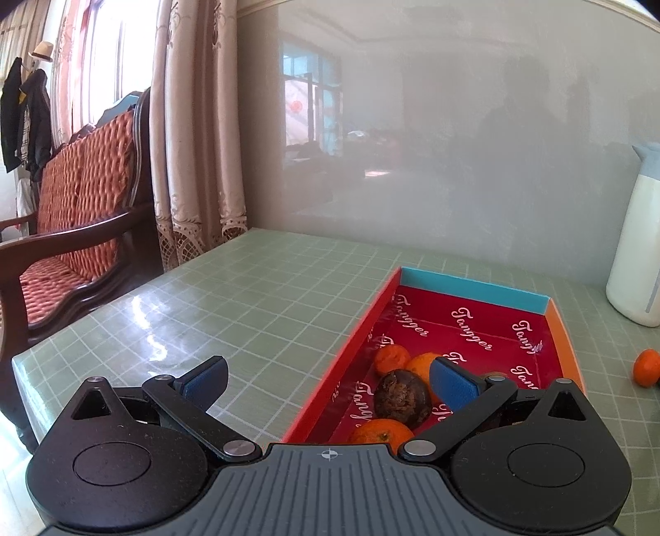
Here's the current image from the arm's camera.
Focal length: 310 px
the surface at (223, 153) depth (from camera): 57.1 centimeters
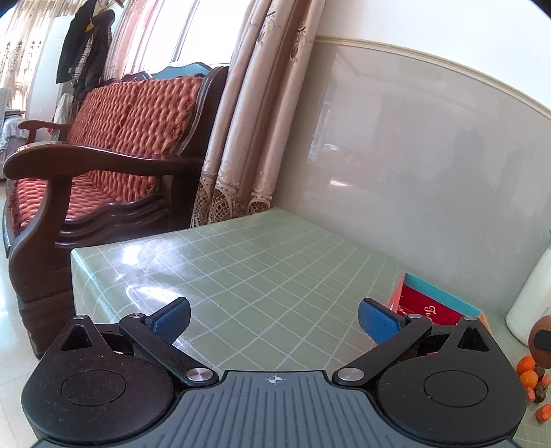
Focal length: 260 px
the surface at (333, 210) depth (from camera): 67.7 centimeters
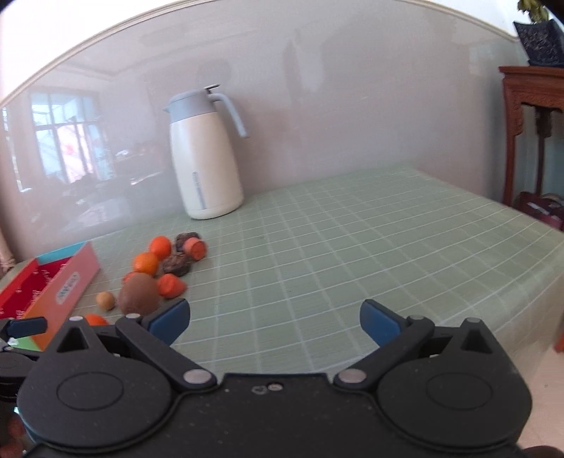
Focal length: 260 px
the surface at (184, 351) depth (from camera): 21.3 centimeters
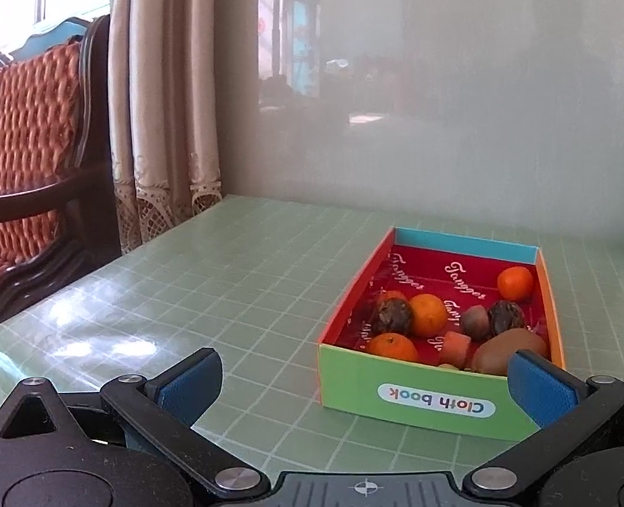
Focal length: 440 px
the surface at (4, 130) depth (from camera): 92.6 centimeters
